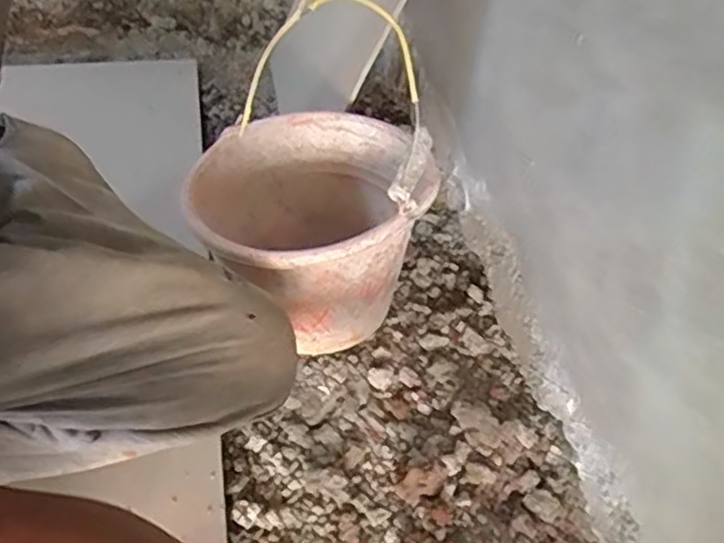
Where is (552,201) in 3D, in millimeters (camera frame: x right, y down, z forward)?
(184, -67, 673)

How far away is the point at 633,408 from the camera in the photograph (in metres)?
0.57

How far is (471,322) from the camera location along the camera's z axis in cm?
82.9

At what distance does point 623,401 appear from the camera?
0.59m

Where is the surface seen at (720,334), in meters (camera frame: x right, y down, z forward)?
(0.239, 0.042, 0.470)

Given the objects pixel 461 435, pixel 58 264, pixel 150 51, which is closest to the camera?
pixel 58 264

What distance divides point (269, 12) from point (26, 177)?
3.238 ft

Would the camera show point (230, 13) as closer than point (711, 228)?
No

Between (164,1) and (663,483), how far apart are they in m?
1.29

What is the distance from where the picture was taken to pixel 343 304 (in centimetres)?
71.0

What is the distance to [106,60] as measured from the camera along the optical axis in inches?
46.88

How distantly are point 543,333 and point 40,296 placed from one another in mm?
489

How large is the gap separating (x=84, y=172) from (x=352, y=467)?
38.8 cm

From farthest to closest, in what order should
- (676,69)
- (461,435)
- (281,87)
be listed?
(281,87), (461,435), (676,69)

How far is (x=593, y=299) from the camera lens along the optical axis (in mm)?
615

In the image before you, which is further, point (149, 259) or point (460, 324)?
point (460, 324)

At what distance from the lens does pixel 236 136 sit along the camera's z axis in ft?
2.53

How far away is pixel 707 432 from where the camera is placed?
0.49 metres

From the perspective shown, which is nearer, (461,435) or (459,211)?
(461,435)

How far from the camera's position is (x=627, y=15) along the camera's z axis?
0.54m

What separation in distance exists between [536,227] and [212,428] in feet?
1.25

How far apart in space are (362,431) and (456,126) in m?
0.42

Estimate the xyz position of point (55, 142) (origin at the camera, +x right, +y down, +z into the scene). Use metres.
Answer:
(-0.259, -0.109, 0.571)
